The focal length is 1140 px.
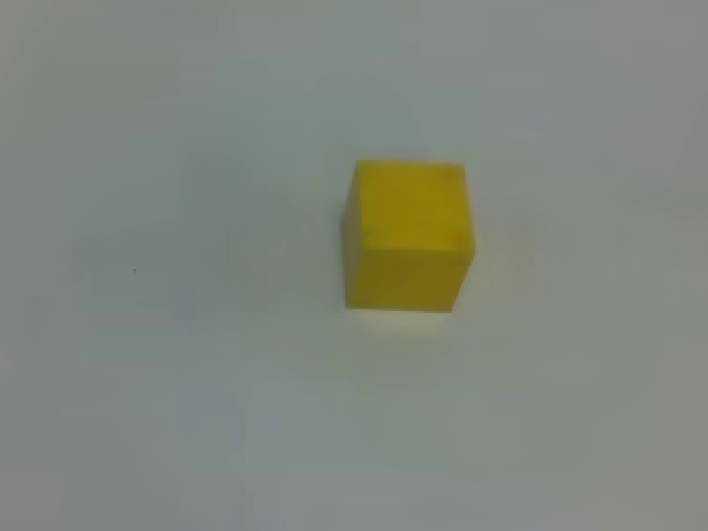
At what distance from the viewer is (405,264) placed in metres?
0.394

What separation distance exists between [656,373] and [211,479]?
166 mm

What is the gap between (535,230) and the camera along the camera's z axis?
0.456 meters

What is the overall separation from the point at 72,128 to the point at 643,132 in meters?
0.241

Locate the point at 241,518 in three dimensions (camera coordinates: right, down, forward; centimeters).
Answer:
(-3.6, 8.1, 36.4)

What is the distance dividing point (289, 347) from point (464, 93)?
156 millimetres

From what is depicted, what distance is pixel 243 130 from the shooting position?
0.471 m

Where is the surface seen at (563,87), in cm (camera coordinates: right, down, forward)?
(9.2, -7.8, 50.9)

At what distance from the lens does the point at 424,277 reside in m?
0.401

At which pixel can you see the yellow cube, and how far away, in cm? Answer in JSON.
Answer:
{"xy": [409, 234], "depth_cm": 38.8}

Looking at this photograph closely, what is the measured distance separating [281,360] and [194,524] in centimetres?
6.9

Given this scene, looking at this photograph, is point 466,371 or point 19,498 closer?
point 19,498

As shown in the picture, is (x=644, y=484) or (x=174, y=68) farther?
(x=174, y=68)

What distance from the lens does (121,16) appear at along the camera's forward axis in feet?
1.657

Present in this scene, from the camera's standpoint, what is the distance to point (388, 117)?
485mm

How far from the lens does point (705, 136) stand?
500 millimetres

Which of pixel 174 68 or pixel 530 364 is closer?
pixel 530 364

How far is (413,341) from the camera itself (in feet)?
1.364
